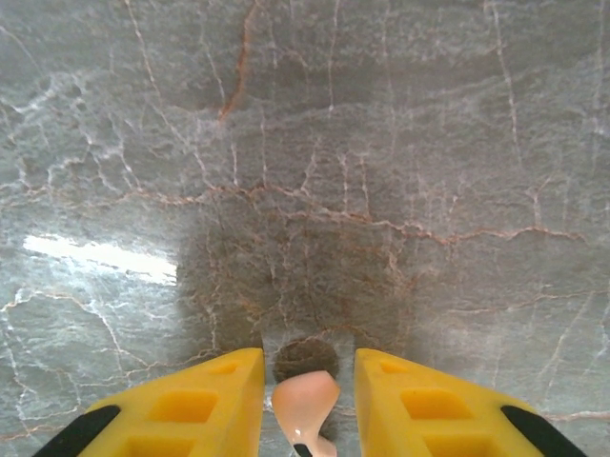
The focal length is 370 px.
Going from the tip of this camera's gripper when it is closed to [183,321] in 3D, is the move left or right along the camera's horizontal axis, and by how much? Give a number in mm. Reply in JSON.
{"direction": "left", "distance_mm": 30}

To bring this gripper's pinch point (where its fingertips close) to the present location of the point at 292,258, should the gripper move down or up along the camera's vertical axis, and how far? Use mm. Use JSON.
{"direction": "up", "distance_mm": 28}

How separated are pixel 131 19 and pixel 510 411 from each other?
0.305 ft

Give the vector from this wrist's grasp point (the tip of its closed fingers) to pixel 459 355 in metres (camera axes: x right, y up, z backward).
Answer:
(0.038, 0.002, -0.001)

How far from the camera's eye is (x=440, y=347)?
0.306ft

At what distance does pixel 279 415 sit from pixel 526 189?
0.077 m

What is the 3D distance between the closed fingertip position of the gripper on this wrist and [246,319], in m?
0.021

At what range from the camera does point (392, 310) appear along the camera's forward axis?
8.9cm

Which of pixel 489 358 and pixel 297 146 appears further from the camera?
pixel 489 358

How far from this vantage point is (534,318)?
3.59 inches

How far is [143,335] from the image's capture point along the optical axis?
0.088 metres

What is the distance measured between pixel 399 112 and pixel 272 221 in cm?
3.4

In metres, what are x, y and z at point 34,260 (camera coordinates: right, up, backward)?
(-0.059, -0.008, -0.080)

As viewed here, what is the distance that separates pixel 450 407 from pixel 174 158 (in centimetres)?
7.1

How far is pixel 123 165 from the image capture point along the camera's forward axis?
7.3 centimetres

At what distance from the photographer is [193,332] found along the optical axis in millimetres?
88

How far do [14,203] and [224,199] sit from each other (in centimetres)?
4.3

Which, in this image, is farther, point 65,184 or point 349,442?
point 349,442

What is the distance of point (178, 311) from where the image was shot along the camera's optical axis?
0.283 ft

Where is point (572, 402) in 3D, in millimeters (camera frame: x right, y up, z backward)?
(73, -49, -102)

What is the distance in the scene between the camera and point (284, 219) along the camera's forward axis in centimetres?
7.9

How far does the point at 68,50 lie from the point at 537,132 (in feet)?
0.296

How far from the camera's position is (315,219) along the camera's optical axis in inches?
3.12

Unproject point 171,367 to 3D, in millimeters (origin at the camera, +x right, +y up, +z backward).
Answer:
(-34, -35, -92)
